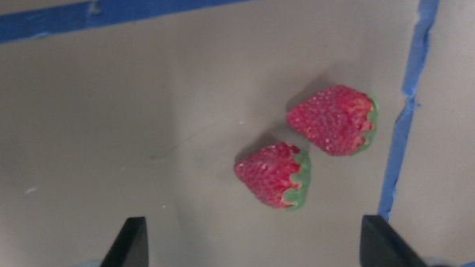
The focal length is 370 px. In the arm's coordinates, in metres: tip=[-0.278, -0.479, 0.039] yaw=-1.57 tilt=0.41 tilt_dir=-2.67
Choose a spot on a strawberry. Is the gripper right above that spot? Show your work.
Strawberry: at (276, 172)
Going straight down, the gripper lands at: (240, 187)
Gap right in the picture ~ 0.014 m
Gap up in the picture ~ 0.016 m
Picture right, in the arm's axes = (cos(yaw), sin(yaw)) = (cos(-1.57), sin(-1.57)) = (0.001, -1.000)
Picture up, in the arm's axes = (-sin(yaw), cos(yaw)) = (1.000, 0.001)
Move = gap right * picture right + gap up * picture up = 0.014 * (0.001, -1.000) + 0.016 * (1.000, 0.001) = (0.016, -0.014) m
New position = tip + move = (-0.278, -0.479) + (0.016, -0.014) = (-0.262, -0.493) m
Length of the move = sqrt(0.016**2 + (-0.014)**2) = 0.021 m
Lined up (within 0.02 m)? 0.021 >= 0.02, so no
